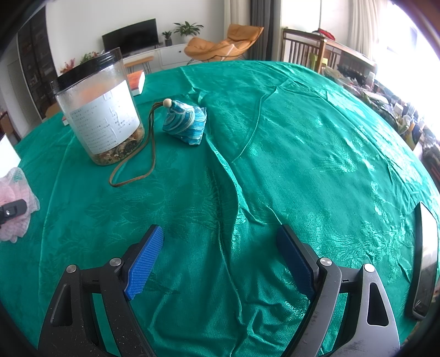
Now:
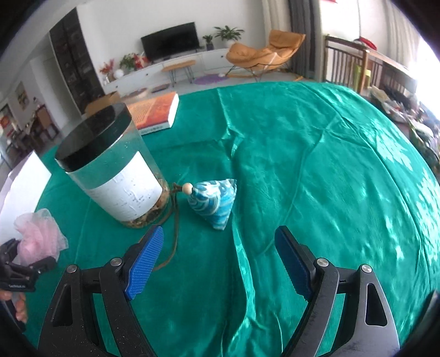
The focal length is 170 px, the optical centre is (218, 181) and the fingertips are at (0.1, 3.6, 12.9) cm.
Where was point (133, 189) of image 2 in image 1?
[118, 110]
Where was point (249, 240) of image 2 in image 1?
[225, 149]
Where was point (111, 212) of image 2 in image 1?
[92, 140]
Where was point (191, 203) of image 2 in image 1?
[168, 123]
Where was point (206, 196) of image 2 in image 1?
[183, 108]
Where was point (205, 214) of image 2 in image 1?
[181, 129]
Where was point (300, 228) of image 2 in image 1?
[268, 140]
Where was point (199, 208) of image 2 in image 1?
[176, 123]
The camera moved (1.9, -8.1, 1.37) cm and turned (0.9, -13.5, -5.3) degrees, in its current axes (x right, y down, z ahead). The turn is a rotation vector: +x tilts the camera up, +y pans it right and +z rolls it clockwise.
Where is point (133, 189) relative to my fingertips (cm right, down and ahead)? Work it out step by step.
Same point in image 1: (118, 110)
Lens distortion: too large to triangulate
Depth by eye ≈ 14.0 cm
Right of the camera ≈ -7.6 cm
Down from the camera ≈ 0.7 cm
From the fingertips = (right, down, depth) - fingertips = (-7.6, 0.7, 14.0) - (0.1, 3.6, 12.9) = (-7.7, -2.9, 1.1) cm
Between the fingers? no
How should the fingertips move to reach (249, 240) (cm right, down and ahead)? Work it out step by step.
Same point in image 1: (225, 149)
Lens distortion: small
Corrected for the turn = (225, 149) rotated by (-0.9, 13.5, 5.3) degrees = (269, 153)
Disparity in y = 153 - 240 = -87 px
Pixels from centre = 153 - 181 = -28 px
Depth = (focal length * move down - pixels from centre * move ahead) / disparity = (170 * (-8.1) - (-28) * 1.37) / (-87) = (-1377 - (-38.36)) / (-87) = -1338.64 / (-87) = 15.4 cm
Right of the camera ≈ 3.0 cm
Down from the camera ≈ 5.7 cm
From the fingertips = (right, down, depth) - fingertips = (3.0, 5.7, 15.4) - (0.1, 3.6, 12.9) = (2.9, 2.1, 2.5) cm
Between the fingers? no
